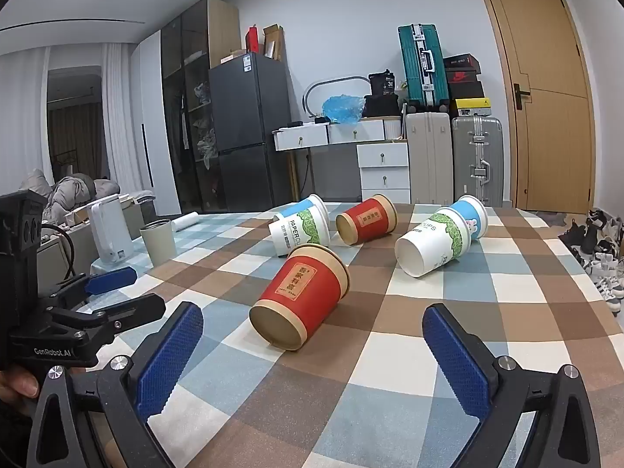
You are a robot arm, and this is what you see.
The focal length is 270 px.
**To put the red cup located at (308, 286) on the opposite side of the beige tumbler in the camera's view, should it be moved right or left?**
left

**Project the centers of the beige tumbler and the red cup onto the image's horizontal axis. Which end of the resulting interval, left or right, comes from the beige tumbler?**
left

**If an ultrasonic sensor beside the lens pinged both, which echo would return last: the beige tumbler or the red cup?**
the beige tumbler

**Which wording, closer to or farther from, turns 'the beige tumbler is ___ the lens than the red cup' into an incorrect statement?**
closer to

